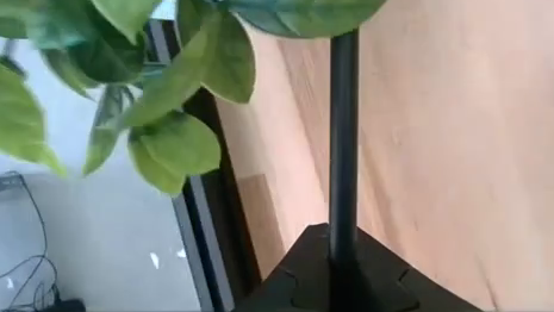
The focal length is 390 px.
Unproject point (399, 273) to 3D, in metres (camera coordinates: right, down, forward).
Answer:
(0.023, 0.022, 0.071)

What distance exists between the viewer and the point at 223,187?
167 mm

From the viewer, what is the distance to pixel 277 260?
6.42 inches

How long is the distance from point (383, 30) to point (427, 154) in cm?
4.4

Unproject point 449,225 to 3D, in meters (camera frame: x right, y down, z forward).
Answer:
(0.057, 0.023, 0.122)

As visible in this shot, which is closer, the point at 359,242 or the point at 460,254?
the point at 359,242

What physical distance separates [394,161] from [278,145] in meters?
0.048

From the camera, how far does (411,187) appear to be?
0.420 feet

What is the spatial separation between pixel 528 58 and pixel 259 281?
0.428ft

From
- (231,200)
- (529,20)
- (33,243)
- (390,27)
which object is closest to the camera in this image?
(529,20)

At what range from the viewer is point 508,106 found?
10.9 centimetres

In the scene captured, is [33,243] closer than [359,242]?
No

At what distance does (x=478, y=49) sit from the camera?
0.112 meters

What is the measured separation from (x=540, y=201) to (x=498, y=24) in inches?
2.08

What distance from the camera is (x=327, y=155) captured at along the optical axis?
145 mm

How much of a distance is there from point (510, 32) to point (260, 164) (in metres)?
0.100

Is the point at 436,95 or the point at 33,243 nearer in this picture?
the point at 436,95

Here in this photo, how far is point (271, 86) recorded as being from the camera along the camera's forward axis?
156mm

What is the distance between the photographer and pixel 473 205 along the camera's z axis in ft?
0.385

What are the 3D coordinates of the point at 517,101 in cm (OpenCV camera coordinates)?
(7.0, -1.6, 10.8)

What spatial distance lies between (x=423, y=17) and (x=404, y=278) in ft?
0.286

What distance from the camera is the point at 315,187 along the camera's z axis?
150 millimetres

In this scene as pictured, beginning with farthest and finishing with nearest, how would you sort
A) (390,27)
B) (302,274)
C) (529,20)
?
1. (390,27)
2. (529,20)
3. (302,274)
